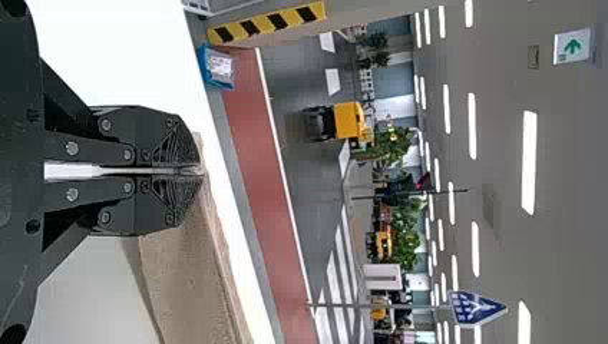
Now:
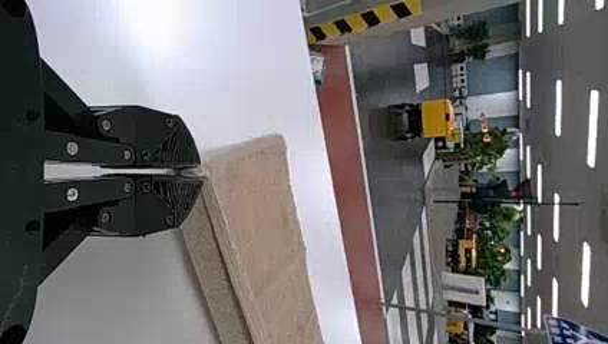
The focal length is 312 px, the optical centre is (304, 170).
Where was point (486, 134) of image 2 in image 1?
[392, 133]
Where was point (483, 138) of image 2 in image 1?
[390, 137]
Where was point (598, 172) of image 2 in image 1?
[479, 162]
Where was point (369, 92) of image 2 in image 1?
[283, 96]
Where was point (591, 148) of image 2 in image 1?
[472, 142]
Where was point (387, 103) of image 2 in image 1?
[302, 107]
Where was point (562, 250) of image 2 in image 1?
[458, 231]
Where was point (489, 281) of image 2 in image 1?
[404, 266]
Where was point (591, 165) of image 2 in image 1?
[473, 157]
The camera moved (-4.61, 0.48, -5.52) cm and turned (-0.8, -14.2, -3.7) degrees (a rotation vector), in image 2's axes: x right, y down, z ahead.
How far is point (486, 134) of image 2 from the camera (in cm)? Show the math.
In image 1: (392, 133)
Lens distortion: small
Without the rotation = (392, 133) rotated by (0.8, 14.2, 3.7) degrees = (487, 133)
Parallax in x = 487 - 486 = 1 px, too small to triangulate
Estimated depth ≈ 836.2 cm
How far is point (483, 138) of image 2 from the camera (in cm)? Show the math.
In image 1: (390, 137)
Lens distortion: small
Without the rotation = (390, 137) rotated by (0.8, 14.2, 3.7) degrees = (484, 138)
Parallax in x = 484 - 483 = 1 px, too small to triangulate
Estimated depth ≈ 831.2 cm
